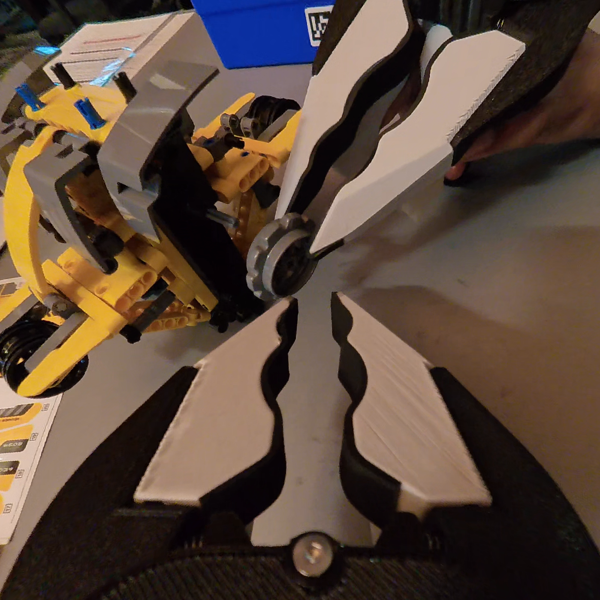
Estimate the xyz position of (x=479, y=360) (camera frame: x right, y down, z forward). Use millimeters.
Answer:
(93, 32, 170)

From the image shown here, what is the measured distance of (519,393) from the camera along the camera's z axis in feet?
0.513

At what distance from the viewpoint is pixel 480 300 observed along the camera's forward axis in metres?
0.190

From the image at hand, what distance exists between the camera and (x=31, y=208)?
0.133 m

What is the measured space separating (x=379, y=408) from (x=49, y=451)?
215 millimetres

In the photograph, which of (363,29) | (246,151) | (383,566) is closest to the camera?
(383,566)

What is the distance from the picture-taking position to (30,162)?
0.431 feet

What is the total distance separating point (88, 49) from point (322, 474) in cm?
69.9

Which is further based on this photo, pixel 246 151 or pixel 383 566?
pixel 246 151

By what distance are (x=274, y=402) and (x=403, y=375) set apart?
3.5 cm

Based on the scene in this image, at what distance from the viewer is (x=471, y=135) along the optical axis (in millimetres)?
127

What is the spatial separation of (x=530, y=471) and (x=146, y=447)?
0.078 metres

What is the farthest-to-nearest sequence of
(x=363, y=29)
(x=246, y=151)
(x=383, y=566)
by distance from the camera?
(x=246, y=151)
(x=363, y=29)
(x=383, y=566)

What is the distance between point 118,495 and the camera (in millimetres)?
62

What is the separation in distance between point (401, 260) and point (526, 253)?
0.071 metres

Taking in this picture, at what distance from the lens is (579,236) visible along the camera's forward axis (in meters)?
0.196

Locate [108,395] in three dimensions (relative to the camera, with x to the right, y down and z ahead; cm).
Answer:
(-11.7, 6.1, 21.5)

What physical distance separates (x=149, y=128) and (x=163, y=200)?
3.6 cm

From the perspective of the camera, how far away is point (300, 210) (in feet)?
0.515

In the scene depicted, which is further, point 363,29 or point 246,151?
point 246,151

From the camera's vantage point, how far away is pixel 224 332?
8.71 inches

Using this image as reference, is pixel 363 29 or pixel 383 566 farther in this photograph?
pixel 363 29

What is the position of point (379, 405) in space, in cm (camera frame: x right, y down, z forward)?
(2.0, 2.6, 8.1)
